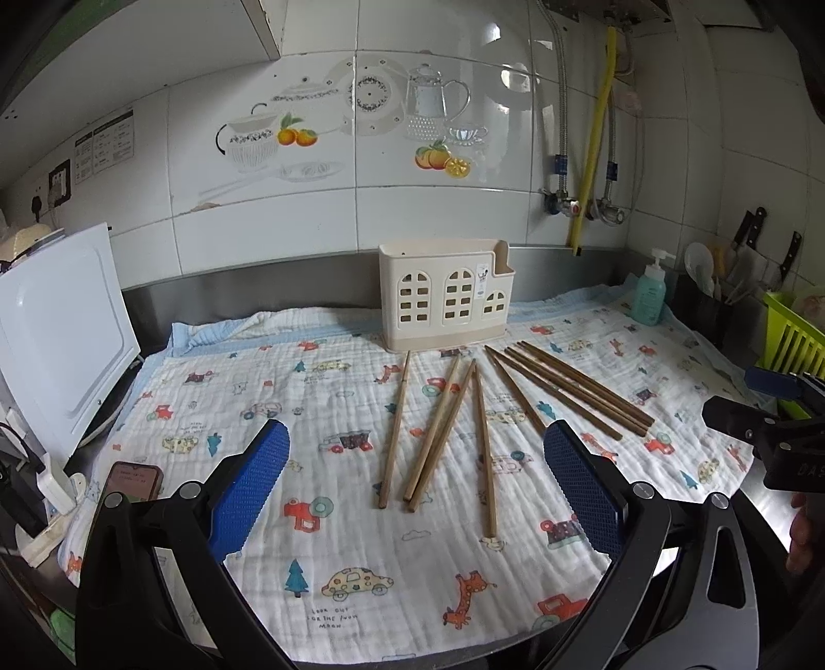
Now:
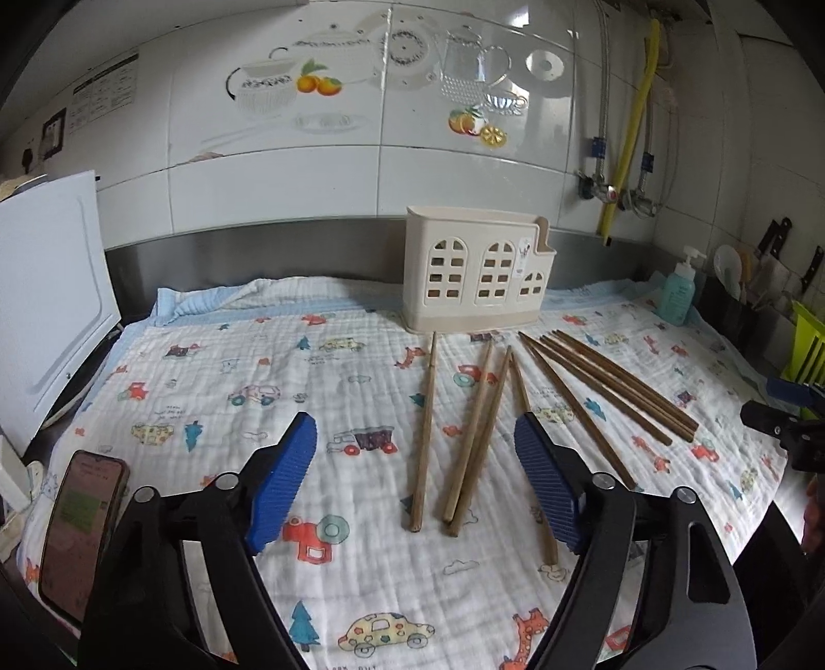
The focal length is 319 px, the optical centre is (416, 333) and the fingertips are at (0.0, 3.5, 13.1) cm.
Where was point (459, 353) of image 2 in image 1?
[429, 368]
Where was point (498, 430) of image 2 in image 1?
[456, 431]
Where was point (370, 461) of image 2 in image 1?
[351, 456]
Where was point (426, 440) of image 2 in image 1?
[394, 440]
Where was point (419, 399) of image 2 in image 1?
[392, 408]
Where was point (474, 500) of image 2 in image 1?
[430, 485]
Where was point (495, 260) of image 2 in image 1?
[457, 285]
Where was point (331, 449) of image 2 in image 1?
[321, 449]
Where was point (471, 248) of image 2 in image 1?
[433, 278]
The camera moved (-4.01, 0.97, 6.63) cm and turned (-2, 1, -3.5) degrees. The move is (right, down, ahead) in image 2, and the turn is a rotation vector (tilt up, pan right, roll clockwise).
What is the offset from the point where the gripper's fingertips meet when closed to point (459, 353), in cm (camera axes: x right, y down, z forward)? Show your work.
In image 1: (429, 368)
Lens distortion: small
Without the rotation = (429, 368) rotated by (2, -1, 3.5) degrees = (422, 357)
Shift in x = 422 − 459 = -37 px
Pixels from centre = 422 − 416 = 6 px
Depth = (focal length × move right − pixels from centre × move ahead) ÷ shift = (319 × (-4.01) − 6 × 6.63) ÷ (-37) = (-1279.19 − 39.78) ÷ (-37) = -1318.97 ÷ (-37) = 35.6 cm
Right of the camera = (x − centre x) × depth ÷ focal length = (459 − 416) × 35.6 ÷ 319 = 4.8 cm
Down from the camera = (y − centre y) × depth ÷ focal length = (353 − 333) × 35.6 ÷ 319 = 2.2 cm
Offset = (right, down, depth) − fingertips = (4.8, 2.2, 35.6) − (0.0, 3.5, 13.1) = (4.8, -1.3, 22.5) cm
If I closed now, would that point be between the fingertips? no
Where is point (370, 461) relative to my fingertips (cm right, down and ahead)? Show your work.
In image 1: (351, 456)
Lens distortion: too large to triangulate
Depth by eye ≈ 22.1 cm
Right of the camera ≈ -3.4 cm
Down from the camera ≈ 9.5 cm
Offset = (right, down, depth) − fingertips = (-3.4, 9.5, 22.1) − (0.0, 3.5, 13.1) = (-3.4, 6.0, 9.0) cm
If I closed now, would that point be between the fingertips? no
